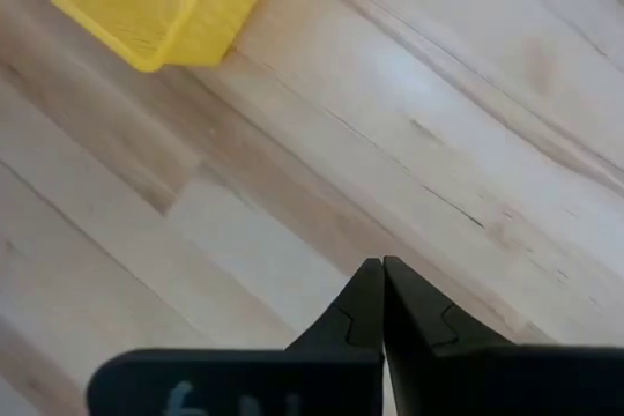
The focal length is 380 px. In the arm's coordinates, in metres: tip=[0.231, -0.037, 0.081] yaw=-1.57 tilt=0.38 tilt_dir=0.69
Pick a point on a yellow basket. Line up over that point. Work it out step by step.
Yellow basket: pixel (178, 32)
Where the gripper would land: (407, 235)
Offset right in the picture ≈ -0.087 m
Offset up in the picture ≈ 0.086 m
Picture right, in the arm's axes = (cos(yaw), sin(yaw)) = (cos(-1.57), sin(-1.57)) = (0.001, -1.000)
Picture up, in the arm's axes = (-sin(yaw), cos(yaw)) = (1.000, 0.001)
Move = offset right × picture right + offset up × picture up = -0.087 × (0.001, -1.000) + 0.086 × (1.000, 0.001) = (0.086, 0.087) m
Goal = tip + move = (0.231, -0.037) + (0.086, 0.087) = (0.317, 0.050) m
Distance to move = √(0.086² + 0.087²) = 0.122 m
Lined up already (within 0.02 m)? 0.122 ≥ 0.02, so no
